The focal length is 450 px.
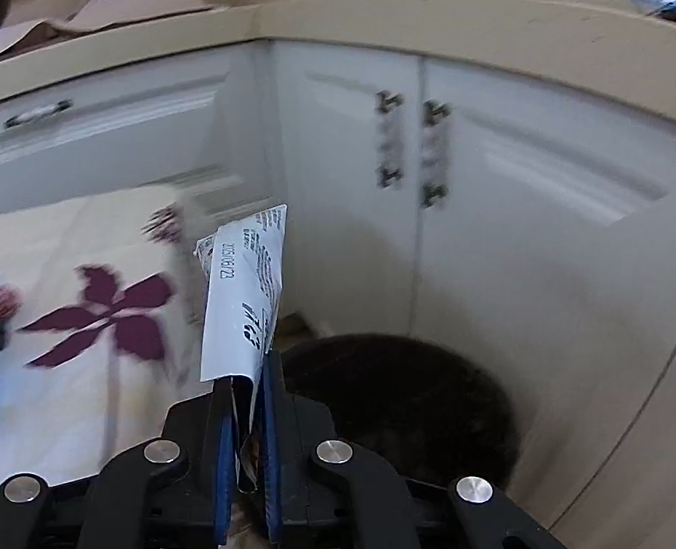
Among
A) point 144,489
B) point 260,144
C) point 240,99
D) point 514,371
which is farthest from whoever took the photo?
point 260,144

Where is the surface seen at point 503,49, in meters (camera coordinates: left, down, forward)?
(-0.145, -0.180, 0.322)

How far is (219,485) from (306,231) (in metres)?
0.83

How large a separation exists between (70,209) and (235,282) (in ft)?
1.32

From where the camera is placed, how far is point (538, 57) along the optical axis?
0.967 feet

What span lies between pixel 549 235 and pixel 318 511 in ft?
1.27

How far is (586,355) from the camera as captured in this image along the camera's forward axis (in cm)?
38.3

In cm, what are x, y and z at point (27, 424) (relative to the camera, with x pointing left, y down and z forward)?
(16.3, 8.5, 18.9)

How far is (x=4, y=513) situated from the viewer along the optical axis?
0.05 meters

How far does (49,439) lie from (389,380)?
0.40m

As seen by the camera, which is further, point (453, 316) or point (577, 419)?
point (453, 316)

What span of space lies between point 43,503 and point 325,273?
82.1 centimetres

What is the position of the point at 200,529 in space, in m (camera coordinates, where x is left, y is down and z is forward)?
(0.020, 0.042, 0.062)

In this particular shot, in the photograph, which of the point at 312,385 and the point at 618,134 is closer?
the point at 618,134

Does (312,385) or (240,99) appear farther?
(240,99)

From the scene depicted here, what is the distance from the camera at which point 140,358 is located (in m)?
0.24

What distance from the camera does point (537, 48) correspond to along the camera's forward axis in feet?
0.96

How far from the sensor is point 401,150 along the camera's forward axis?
535 millimetres

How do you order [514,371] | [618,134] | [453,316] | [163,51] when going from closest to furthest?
1. [618,134]
2. [514,371]
3. [453,316]
4. [163,51]

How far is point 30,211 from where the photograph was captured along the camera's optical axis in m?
0.43

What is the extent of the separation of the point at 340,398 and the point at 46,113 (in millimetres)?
617

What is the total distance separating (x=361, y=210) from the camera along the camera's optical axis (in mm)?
676

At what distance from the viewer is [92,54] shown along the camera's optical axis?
57.1cm
